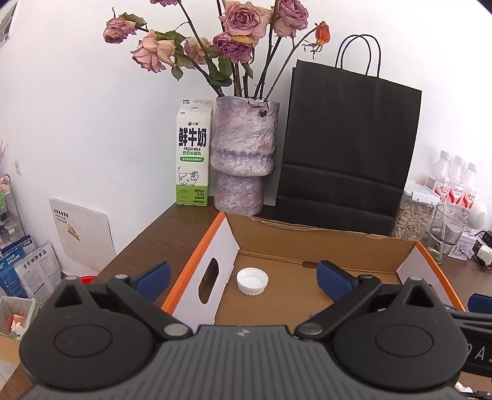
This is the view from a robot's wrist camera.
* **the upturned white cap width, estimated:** 1.6 inches
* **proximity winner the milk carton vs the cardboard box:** the cardboard box
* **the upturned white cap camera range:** 11.0 inches
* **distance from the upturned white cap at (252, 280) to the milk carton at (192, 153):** 11.3 inches
